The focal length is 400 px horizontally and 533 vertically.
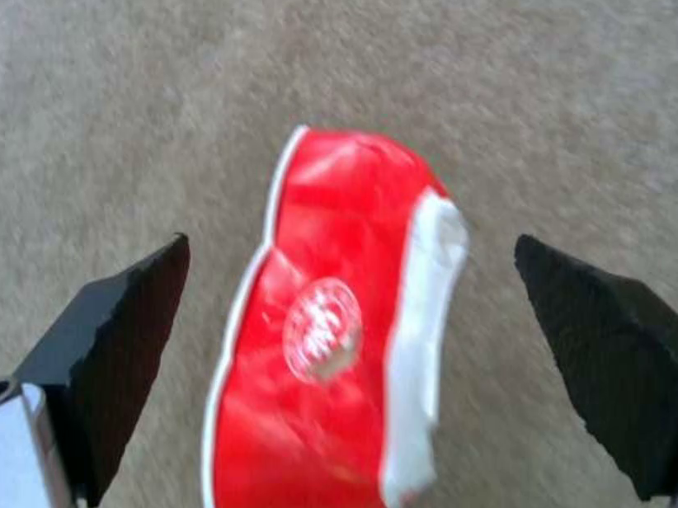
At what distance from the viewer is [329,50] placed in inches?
10.02

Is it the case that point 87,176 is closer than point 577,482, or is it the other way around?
point 577,482

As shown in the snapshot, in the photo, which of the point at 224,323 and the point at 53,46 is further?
the point at 53,46

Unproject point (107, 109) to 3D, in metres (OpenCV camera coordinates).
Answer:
(-0.156, -0.073, 0.256)

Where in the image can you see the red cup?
(331, 326)

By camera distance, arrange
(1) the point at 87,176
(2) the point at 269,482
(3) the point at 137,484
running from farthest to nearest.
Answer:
(1) the point at 87,176 → (3) the point at 137,484 → (2) the point at 269,482

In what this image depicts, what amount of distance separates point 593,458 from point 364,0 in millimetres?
235

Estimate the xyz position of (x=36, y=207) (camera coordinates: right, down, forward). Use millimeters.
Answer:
(-193, -22, 238)

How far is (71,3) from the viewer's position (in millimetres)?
286

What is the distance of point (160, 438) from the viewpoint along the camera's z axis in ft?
0.64

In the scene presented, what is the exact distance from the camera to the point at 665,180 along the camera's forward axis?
0.702 ft

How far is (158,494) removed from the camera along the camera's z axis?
18.7 cm

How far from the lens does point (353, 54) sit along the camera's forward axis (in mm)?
252

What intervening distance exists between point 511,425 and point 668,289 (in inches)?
3.75

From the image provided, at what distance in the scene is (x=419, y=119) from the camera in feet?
0.77

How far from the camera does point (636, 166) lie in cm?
21.7

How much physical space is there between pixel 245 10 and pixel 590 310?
0.26m
